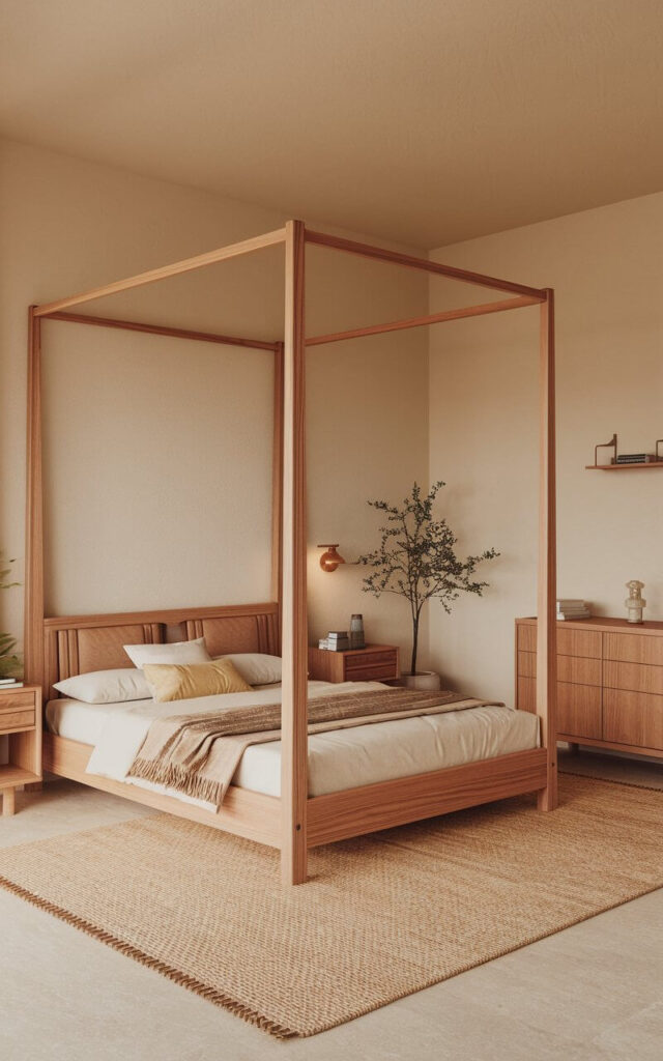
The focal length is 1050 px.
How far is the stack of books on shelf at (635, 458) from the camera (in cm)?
623.4
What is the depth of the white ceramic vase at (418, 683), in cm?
709.0
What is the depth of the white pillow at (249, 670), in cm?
598.0
